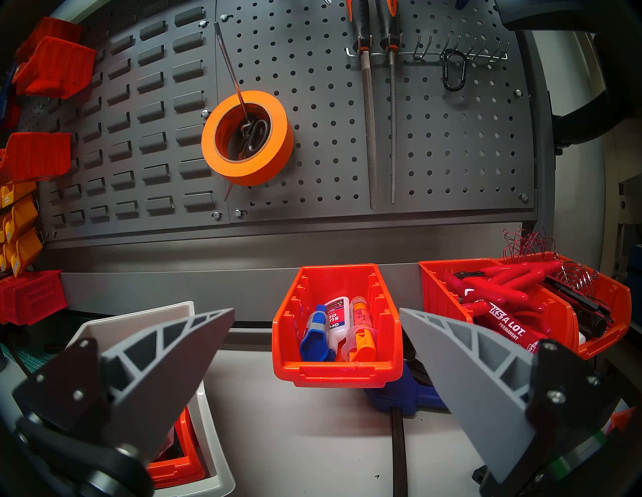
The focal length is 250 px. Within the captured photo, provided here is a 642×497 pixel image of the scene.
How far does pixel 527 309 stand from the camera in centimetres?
19.4

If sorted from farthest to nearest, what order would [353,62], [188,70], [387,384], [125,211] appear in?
[125,211], [188,70], [353,62], [387,384]

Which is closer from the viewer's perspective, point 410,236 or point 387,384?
point 387,384

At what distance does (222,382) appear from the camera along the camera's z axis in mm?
339

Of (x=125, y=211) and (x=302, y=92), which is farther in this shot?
(x=125, y=211)

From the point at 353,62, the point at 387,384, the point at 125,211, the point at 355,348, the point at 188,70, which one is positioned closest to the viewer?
the point at 355,348

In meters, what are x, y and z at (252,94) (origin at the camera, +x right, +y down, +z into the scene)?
(-0.081, -0.193, 0.290)

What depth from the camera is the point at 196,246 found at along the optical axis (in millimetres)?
496

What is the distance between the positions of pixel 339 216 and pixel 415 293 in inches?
5.95

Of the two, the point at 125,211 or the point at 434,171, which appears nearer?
the point at 434,171

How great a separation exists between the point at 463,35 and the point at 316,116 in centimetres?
24.5

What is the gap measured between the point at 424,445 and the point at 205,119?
499 mm

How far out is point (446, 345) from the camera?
0.244 feet

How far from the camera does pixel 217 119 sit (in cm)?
29.6

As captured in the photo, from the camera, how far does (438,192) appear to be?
32.6 centimetres

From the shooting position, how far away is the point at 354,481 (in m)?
0.19

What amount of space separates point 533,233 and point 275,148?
0.40m

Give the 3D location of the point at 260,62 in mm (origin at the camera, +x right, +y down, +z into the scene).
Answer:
(-79, -262, 316)

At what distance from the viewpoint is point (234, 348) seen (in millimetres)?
426

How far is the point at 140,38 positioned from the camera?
32.0cm

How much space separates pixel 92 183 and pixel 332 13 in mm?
492

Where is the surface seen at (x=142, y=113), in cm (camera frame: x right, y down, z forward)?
(-28.3, -21.7, 34.7)

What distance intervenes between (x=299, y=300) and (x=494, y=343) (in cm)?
19.9
